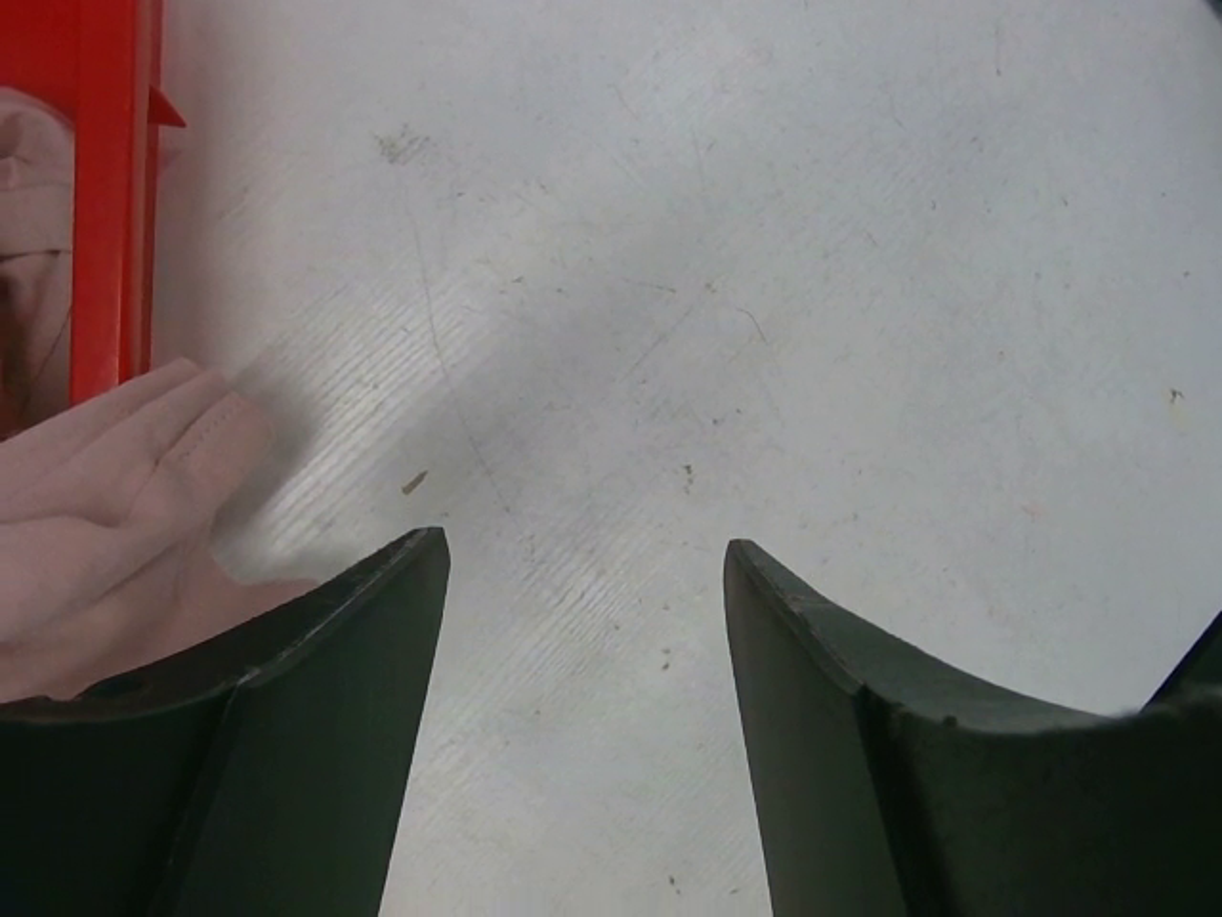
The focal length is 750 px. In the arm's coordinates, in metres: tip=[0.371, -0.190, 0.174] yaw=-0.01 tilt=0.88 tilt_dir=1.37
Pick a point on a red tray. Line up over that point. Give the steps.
Red tray: at (86, 56)
Spot straight below the gripper: (511, 498)
Error right in the picture ≈ -0.120 m
Error up in the picture ≈ 0.124 m
Picture right, in the arm's axes = (cos(yaw), sin(yaw)) = (cos(-0.01), sin(-0.01)) = (1.000, -0.010)
Picture up, in the arm's axes = (-sin(yaw), cos(yaw)) = (0.010, 1.000)
Move = error right * picture right + error up * picture up = -0.120 * (1.000, -0.010) + 0.124 * (0.010, 1.000) = (-0.119, 0.125) m
Goal = tip + move = (0.371, -0.190) + (-0.119, 0.125) = (0.252, -0.065) m
Length of the move = sqrt((-0.119)^2 + 0.125^2) = 0.173 m
Lined up before the move (within 0.02 m)? 0.173 >= 0.02, so no
